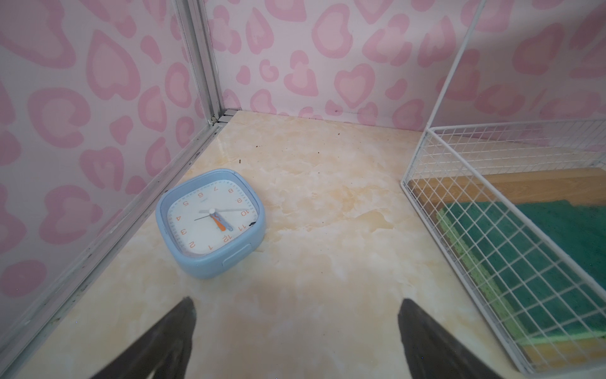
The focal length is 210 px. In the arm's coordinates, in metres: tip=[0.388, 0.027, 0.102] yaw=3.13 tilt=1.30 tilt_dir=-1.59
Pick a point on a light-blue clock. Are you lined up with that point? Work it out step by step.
Light-blue clock: pixel (210, 223)
Where the gripper would land if lowered vertically: (293, 359)
Error right in the image ~ -0.080 m
Error up in the image ~ 0.090 m
Image right, in the arm's axes = (cos(yaw), sin(yaw)) = (cos(3.13), sin(3.13)) = (-1.000, 0.012)
Image up, in the arm's axes = (-sin(yaw), cos(yaw)) = (-0.012, -1.000)
Move = error right * image right + error up * image up = -0.080 * (-1.000, 0.012) + 0.090 * (-0.012, -1.000) = (0.079, -0.091) m
Target = tip + move = (0.388, 0.027) + (0.079, -0.091) = (0.467, -0.064) m
Distance to move = sqrt(0.079**2 + (-0.091)**2) = 0.121 m
Lined up (within 0.02 m)? 0.121 >= 0.02, so no
